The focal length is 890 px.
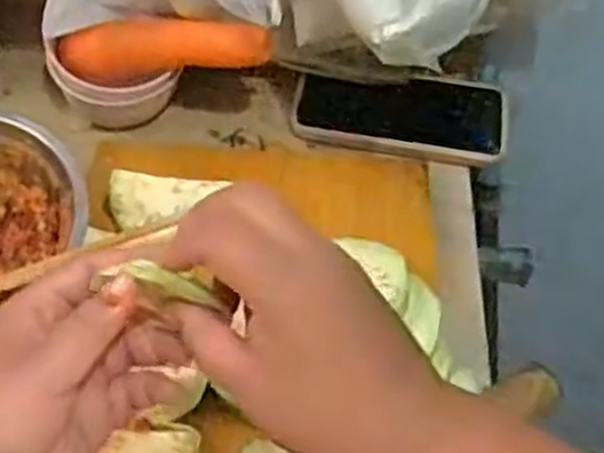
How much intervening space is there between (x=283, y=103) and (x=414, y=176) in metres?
0.13

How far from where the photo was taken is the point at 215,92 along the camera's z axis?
2.483 ft

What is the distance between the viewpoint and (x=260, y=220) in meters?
0.36

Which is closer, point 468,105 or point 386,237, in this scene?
point 386,237

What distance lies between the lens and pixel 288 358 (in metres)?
0.37

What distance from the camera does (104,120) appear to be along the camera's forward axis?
72.1cm

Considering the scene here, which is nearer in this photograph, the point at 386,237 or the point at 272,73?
the point at 386,237

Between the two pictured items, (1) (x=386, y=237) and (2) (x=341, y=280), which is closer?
(2) (x=341, y=280)

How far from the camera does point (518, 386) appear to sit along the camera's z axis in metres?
0.57

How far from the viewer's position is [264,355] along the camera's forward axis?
1.207 ft

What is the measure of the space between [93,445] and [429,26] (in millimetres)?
301

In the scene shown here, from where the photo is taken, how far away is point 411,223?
25.92 inches

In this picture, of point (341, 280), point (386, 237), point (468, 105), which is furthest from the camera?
point (468, 105)

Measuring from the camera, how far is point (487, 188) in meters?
0.87

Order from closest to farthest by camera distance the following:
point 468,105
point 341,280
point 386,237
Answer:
point 341,280, point 386,237, point 468,105

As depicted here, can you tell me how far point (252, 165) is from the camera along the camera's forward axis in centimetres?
67.2

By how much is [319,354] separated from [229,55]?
0.33 m

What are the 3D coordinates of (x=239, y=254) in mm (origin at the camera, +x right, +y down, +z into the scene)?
(-26, 11, 364)

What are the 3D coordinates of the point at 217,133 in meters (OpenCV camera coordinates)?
(-0.069, -0.076, 0.717)

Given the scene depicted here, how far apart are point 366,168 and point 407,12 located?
179 mm

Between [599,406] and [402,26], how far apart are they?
2.380 feet

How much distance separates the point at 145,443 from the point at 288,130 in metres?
0.29

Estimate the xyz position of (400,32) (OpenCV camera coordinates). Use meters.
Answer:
(0.057, -0.114, 0.523)
